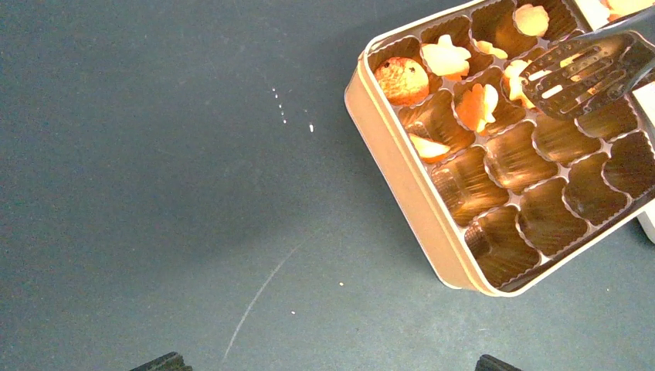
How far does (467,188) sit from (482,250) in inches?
1.90

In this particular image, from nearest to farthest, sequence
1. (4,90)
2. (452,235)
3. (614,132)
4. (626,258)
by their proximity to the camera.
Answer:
(452,235)
(4,90)
(614,132)
(626,258)

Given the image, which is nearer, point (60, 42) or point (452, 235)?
point (452, 235)

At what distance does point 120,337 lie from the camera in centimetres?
20.9

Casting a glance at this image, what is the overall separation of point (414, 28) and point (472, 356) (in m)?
0.234

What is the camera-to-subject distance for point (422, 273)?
0.811ft

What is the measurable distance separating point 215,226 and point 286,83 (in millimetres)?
119

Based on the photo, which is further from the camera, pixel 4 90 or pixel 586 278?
pixel 586 278

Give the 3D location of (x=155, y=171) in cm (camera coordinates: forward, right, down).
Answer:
(23.1, -12.1, -1.2)

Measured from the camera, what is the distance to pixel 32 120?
22.5 centimetres

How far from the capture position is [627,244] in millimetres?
281

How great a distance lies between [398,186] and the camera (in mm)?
240

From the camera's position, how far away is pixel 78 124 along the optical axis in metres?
0.229

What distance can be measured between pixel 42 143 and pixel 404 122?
0.248m

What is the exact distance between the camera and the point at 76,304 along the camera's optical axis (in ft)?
0.684

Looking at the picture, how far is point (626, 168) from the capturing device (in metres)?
0.259

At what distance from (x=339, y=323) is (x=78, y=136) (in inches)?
8.66

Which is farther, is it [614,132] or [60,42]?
[614,132]

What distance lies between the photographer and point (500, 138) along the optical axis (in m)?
0.255

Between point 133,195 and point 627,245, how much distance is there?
0.391 meters

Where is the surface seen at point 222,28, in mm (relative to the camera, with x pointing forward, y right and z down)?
(259, -83, -124)

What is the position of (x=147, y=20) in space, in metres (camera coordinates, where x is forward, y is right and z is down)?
(0.250, -0.137, -0.126)

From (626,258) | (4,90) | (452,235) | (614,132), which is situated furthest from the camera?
(626,258)
